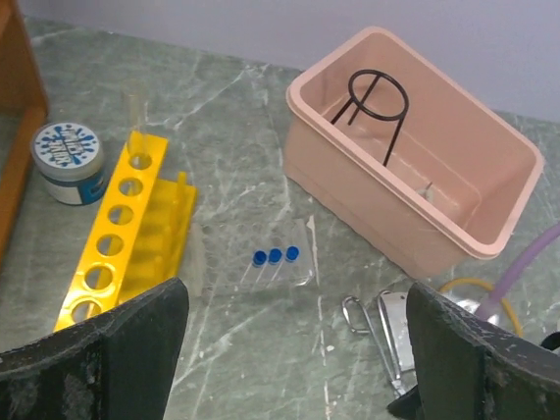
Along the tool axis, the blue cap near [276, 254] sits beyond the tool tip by 17.9 centimetres.
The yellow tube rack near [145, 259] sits 35.3 centimetres from the gripper's fingertips.
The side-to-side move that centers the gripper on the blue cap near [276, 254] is 3.4 centimetres left.
